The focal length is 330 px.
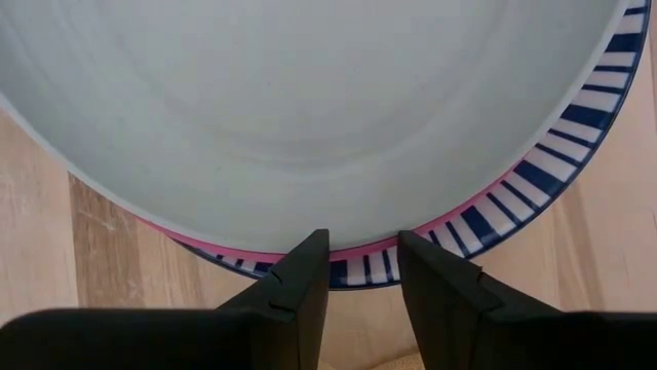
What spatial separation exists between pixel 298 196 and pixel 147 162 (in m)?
0.06

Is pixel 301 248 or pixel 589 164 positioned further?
pixel 589 164

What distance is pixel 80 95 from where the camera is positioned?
0.12m

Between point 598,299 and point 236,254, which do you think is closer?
point 236,254

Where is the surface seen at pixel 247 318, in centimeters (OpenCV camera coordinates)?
(-0.9, 1.4, 3.5)

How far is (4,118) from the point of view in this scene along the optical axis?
0.526ft

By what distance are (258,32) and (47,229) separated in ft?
0.46

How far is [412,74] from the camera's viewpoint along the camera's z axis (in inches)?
5.12

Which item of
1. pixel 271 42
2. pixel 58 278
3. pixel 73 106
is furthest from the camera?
pixel 58 278

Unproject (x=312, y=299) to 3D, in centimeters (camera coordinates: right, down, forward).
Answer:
(-0.4, 2.5, 7.3)

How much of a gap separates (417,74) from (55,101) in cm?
12.9

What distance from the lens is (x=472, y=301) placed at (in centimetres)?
6.1

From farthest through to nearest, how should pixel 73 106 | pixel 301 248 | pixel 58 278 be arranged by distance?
pixel 58 278 > pixel 73 106 > pixel 301 248

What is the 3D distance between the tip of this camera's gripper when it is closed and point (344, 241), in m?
0.006

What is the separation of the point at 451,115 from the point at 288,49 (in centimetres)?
6.9

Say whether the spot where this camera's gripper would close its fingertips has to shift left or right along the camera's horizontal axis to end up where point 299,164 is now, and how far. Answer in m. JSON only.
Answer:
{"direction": "left", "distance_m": 0.023}

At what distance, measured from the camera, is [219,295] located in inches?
6.09

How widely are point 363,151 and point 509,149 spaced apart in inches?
1.99

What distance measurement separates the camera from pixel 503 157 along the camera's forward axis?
0.11 meters

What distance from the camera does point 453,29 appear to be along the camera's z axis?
126 millimetres

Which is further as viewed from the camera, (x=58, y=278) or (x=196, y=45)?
(x=58, y=278)

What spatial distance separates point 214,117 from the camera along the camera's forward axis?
0.440ft

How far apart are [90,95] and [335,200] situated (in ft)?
0.31

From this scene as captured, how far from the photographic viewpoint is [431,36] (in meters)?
0.13

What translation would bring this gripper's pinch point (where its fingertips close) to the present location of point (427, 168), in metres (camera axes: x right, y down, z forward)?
(0.024, -0.026, 0.009)

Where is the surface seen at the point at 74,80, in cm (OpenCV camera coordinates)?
(-9.1, -3.8, 11.6)

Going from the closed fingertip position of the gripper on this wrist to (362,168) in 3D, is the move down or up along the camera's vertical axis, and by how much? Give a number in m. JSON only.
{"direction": "up", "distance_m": 0.027}
